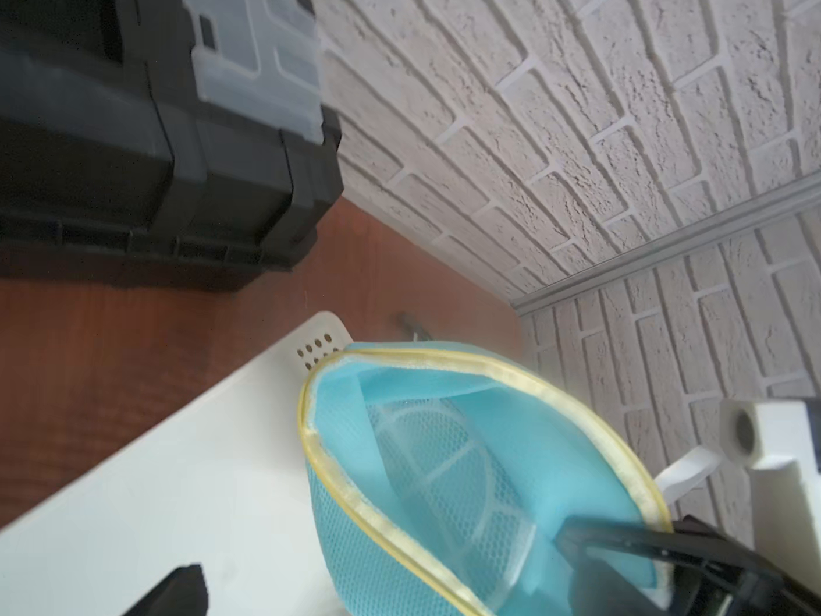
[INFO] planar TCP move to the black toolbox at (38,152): 16.0 cm left, 8.5 cm up
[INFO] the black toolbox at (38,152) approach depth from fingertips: 13.4 cm
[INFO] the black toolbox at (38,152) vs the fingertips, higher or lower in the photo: higher
